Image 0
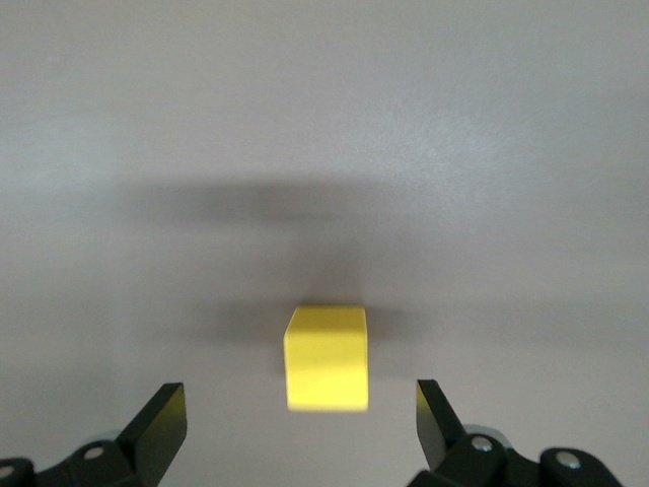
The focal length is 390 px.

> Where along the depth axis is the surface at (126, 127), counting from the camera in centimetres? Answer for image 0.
approximately 26.4 cm
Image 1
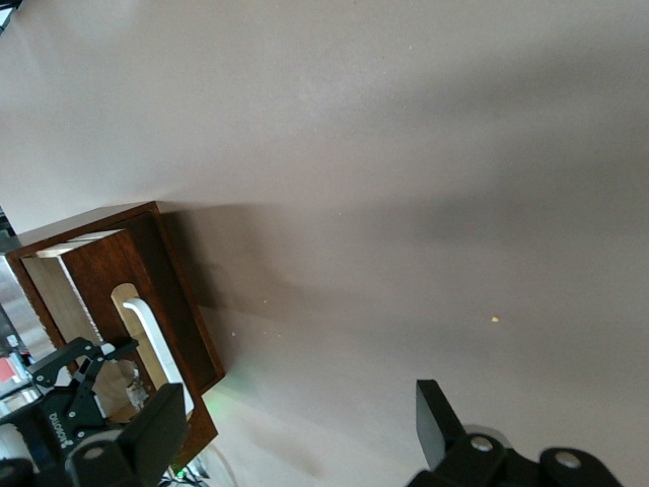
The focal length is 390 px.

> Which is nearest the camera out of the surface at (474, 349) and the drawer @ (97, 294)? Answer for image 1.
the surface at (474, 349)
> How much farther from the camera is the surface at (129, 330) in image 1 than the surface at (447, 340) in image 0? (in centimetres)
23.7 cm
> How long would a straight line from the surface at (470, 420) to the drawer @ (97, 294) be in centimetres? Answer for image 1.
approximately 45.8 cm
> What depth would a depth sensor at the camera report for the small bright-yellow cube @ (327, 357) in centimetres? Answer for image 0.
approximately 23.3 cm
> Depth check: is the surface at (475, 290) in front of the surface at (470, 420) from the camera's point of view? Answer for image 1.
yes
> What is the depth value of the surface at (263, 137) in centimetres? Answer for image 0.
approximately 26.0 cm
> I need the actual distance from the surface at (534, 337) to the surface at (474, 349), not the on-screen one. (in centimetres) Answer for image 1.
approximately 5.8 cm
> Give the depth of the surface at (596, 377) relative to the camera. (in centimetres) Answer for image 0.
approximately 27.2 cm
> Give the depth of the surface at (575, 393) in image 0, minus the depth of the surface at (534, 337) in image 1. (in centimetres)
-4.6 cm
